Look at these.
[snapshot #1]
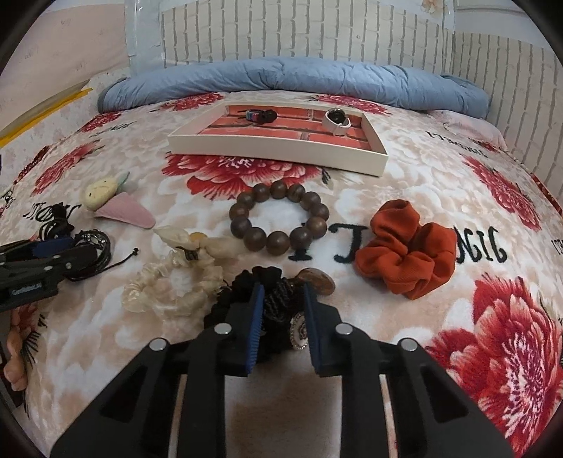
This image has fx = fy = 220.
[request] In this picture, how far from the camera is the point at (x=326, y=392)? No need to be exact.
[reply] 9 cm
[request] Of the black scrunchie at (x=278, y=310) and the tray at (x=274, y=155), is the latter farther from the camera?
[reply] Yes
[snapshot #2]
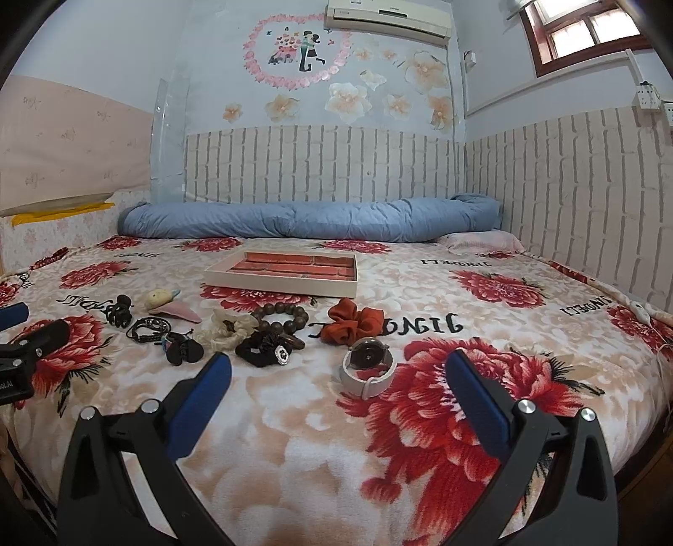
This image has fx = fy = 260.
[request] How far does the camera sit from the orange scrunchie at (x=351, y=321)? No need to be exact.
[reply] 32 cm
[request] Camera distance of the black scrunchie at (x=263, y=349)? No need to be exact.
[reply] 28 cm
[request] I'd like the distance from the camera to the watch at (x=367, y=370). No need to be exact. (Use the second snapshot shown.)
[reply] 28 cm
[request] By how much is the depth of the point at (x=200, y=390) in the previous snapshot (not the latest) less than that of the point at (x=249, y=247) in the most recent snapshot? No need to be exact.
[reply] 88 cm
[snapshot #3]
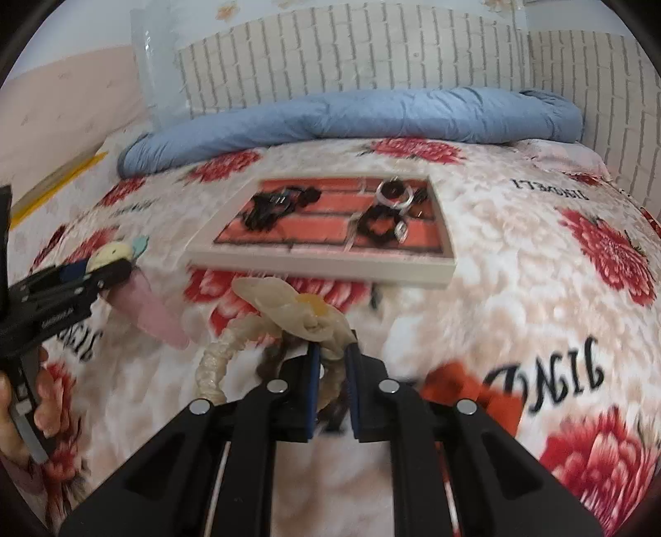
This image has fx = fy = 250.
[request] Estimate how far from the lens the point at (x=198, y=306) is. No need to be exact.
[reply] 26 cm
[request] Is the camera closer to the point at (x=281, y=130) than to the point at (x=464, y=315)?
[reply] No
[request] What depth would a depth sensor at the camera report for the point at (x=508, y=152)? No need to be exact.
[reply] 61 cm
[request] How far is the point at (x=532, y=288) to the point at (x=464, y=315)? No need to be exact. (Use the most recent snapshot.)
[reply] 10 cm
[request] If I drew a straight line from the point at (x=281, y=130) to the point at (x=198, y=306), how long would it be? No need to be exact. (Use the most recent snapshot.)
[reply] 69 cm
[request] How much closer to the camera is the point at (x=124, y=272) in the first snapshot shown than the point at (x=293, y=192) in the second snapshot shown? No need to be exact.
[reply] 133 cm
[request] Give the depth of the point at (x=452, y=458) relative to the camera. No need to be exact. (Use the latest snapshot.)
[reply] 5 cm
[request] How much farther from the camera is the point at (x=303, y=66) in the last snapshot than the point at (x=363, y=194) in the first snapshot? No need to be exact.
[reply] 65 cm
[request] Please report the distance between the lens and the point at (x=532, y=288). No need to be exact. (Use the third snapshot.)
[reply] 22 cm
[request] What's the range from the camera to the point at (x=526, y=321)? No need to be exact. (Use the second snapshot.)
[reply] 38 cm
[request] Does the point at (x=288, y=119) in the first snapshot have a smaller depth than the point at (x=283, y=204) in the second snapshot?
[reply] Yes
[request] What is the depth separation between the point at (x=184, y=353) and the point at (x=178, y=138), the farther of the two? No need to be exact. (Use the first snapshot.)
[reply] 22 cm
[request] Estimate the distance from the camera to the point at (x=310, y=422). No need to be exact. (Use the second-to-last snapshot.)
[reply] 19 cm
